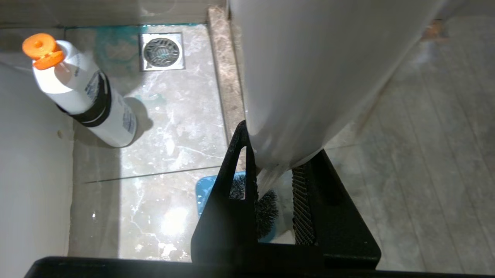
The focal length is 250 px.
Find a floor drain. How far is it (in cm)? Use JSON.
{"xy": [162, 56], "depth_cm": 57.5}
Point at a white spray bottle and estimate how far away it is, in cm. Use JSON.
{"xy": [72, 82], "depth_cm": 29.4}
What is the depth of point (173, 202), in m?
0.49
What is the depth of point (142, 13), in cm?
55.7
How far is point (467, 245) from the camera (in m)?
0.54
